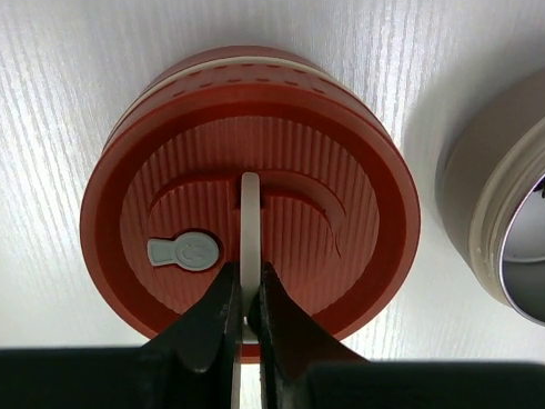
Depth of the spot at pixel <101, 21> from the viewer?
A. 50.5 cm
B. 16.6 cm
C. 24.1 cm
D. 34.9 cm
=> B
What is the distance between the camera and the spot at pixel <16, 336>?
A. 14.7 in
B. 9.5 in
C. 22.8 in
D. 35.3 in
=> B
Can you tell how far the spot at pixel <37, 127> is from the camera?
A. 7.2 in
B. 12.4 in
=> A
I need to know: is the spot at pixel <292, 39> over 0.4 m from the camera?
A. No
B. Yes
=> A
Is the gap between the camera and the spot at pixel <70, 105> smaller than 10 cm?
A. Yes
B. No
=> B
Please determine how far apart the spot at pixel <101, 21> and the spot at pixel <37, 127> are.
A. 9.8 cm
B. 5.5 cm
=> B
